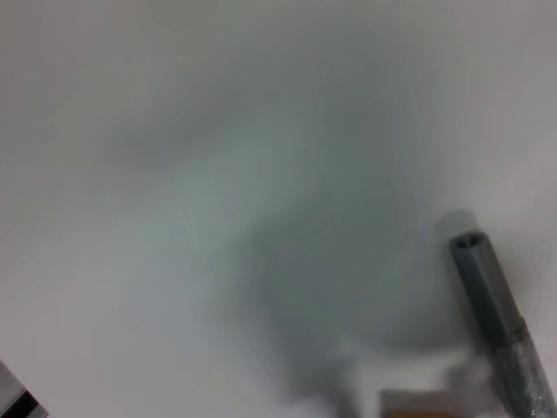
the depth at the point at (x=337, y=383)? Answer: 18.0 centimetres
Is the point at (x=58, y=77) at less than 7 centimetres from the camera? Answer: no
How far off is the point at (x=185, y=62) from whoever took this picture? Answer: 15.7 centimetres
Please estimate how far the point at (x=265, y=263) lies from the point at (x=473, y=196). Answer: 6.8 centimetres
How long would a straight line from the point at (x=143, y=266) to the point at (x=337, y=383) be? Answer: 7.6 centimetres
